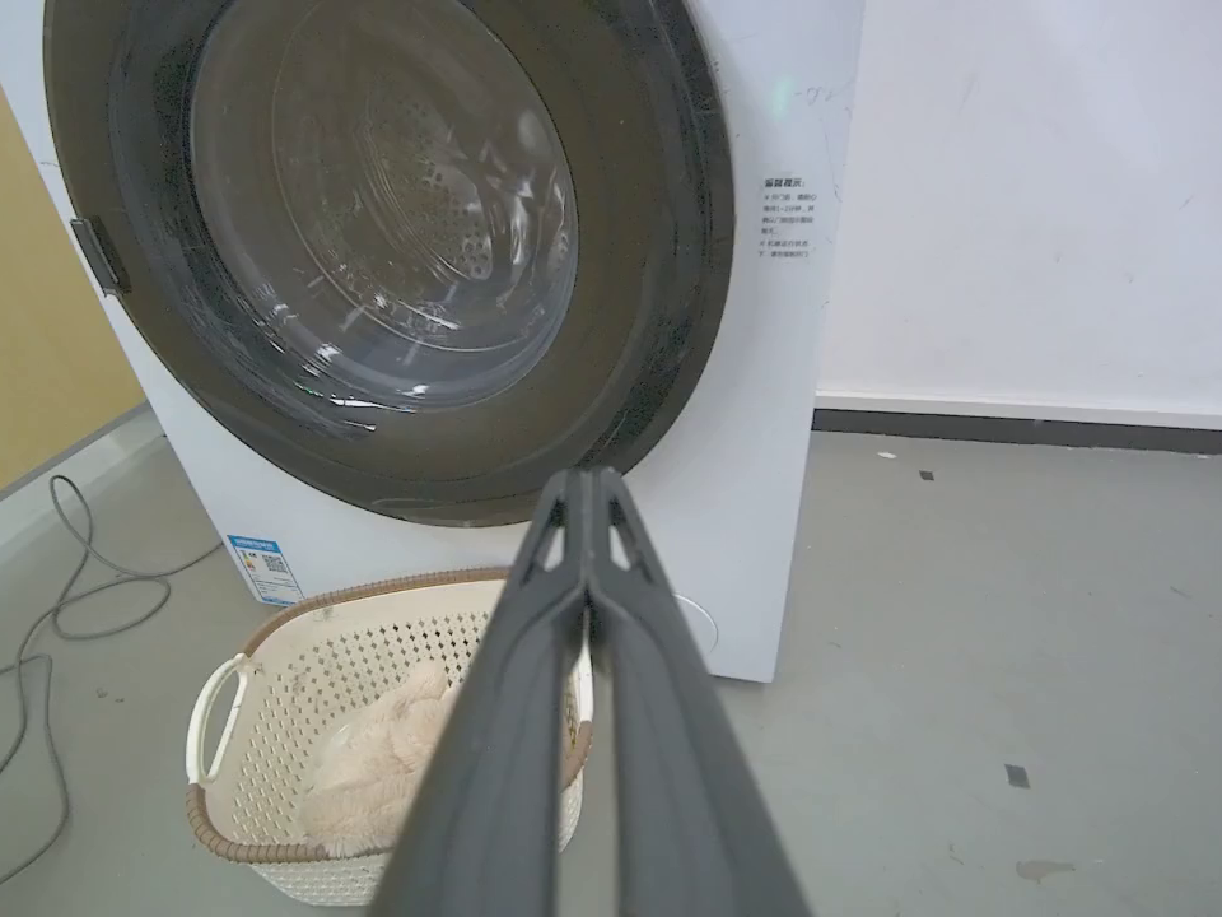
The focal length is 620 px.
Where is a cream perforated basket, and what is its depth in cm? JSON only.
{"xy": [331, 653], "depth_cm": 62.5}
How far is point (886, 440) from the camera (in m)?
0.997
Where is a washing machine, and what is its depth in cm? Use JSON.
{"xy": [451, 218], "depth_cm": 47.8}
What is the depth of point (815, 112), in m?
0.338
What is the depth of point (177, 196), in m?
0.474
